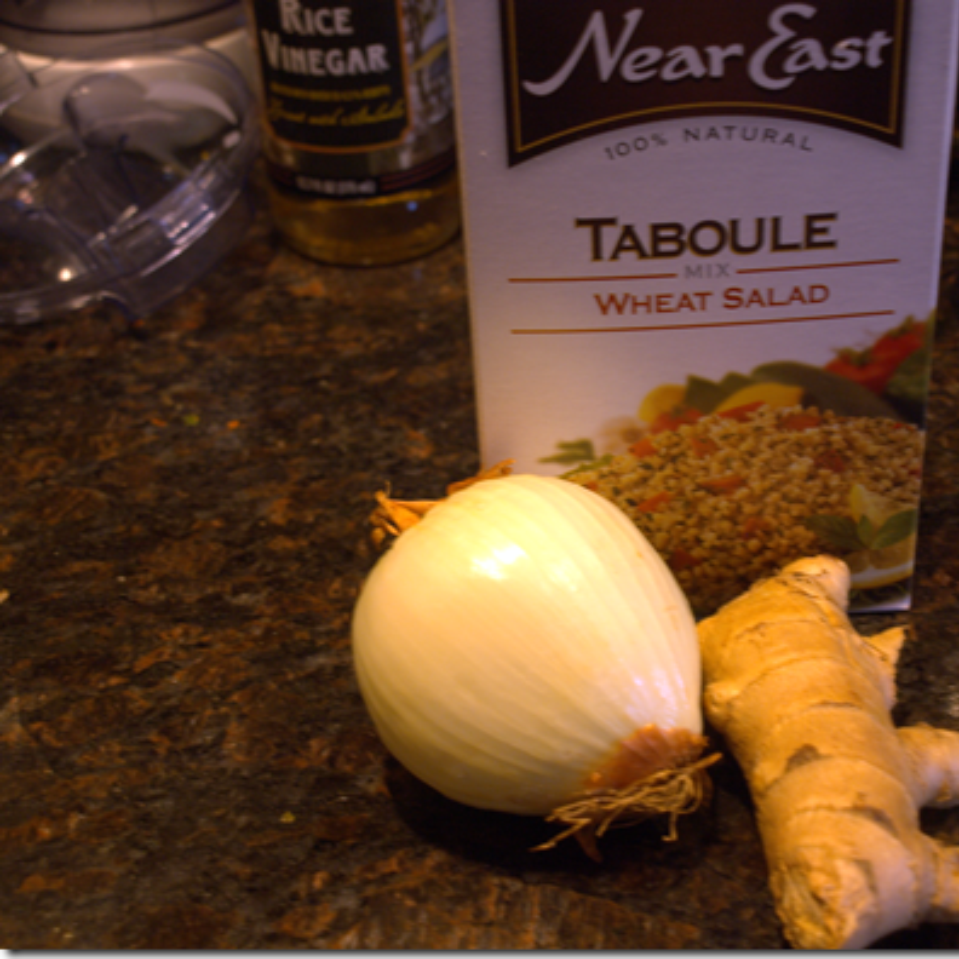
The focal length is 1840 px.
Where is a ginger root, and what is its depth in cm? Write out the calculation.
Location: (839, 766)
Edge pixels: (761, 582), (906, 926)
Span in pixels = sqrt((906 - 761)^2 + (926 - 582)^2) = 373 px
Physical span ≈ 6.9 cm
Distance from the camera = focal length * physical span / span in pixels = 1840 * 6.9 / 373 = 34.0 cm
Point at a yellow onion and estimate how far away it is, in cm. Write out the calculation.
Location: (533, 655)
Edge pixels: (383, 500), (688, 810)
Span in pixels = sqrt((688 - 383)^2 + (810 - 500)^2) = 435 px
Physical span ≈ 8.1 cm
Distance from the camera = focal length * physical span / span in pixels = 1840 * 8.1 / 435 = 34.3 cm
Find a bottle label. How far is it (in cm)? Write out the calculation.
Location: (357, 182)
Edge pixels: (274, 185), (451, 165)
Span in pixels = sqrt((451 - 274)^2 + (185 - 165)^2) = 178 px
Physical span ≈ 5.3 cm
Distance from the camera = focal length * physical span / span in pixels = 1840 * 5.3 / 178 = 54.8 cm
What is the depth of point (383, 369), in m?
0.530
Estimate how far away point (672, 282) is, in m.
0.376
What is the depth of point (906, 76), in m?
0.356
